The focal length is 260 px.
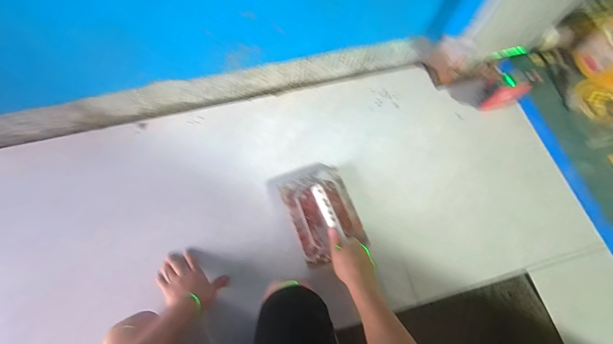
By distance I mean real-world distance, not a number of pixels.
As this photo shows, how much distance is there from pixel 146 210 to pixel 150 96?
11.93 inches

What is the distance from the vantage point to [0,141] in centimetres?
68.2

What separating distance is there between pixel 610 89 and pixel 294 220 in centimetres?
103.3

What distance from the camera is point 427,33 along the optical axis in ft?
2.299

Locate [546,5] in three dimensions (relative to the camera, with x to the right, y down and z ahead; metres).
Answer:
(0.547, -0.381, 0.603)

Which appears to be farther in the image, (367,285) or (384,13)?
(384,13)

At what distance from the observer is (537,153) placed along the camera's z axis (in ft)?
2.355

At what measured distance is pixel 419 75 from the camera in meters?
0.831

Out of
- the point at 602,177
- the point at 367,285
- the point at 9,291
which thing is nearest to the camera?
the point at 367,285

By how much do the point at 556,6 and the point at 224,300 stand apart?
1.120m

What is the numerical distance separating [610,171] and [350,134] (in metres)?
0.694

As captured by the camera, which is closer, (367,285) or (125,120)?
(367,285)

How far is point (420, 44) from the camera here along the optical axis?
74.4 centimetres

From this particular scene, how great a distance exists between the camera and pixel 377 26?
2.201ft

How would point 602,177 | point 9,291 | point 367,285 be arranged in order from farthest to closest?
point 602,177, point 9,291, point 367,285

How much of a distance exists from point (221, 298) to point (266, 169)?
1.301ft

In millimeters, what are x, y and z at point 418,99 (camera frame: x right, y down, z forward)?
(337, -220, 800)

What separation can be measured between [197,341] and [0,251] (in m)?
0.527

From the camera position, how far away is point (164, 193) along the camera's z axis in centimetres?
73.1

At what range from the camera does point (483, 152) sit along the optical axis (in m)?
0.737

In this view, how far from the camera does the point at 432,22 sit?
661mm

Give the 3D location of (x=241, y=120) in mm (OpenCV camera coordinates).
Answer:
(-188, -150, 770)

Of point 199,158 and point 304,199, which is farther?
point 199,158
